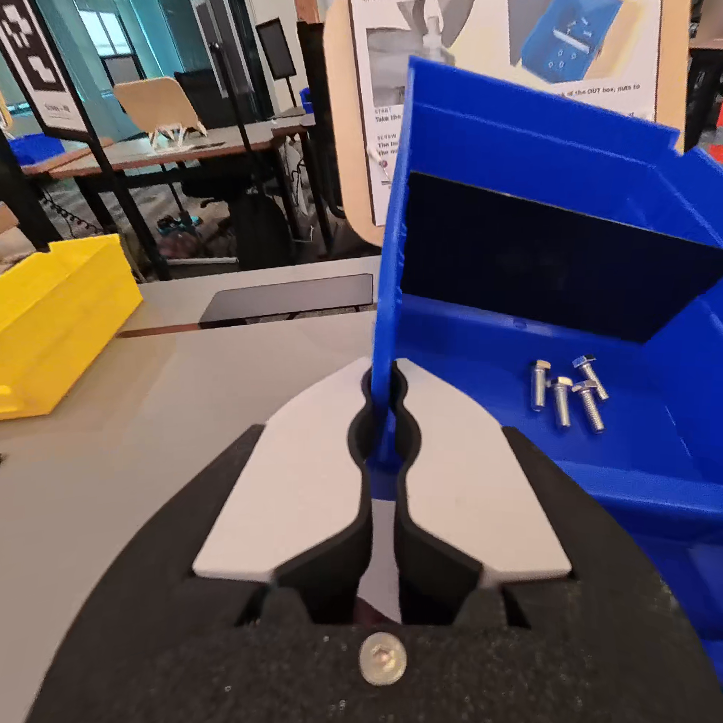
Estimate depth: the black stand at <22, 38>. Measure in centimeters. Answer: It's 89.0 centimeters away.
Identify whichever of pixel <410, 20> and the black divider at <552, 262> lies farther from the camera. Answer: pixel <410, 20>
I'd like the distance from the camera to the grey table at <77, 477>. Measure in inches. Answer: Close to 15.0 inches.
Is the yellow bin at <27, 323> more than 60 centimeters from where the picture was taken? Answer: No.
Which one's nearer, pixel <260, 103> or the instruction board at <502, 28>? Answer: The instruction board at <502, 28> is nearer the lens.
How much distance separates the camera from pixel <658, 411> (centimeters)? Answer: Maybe 22.4 centimeters.
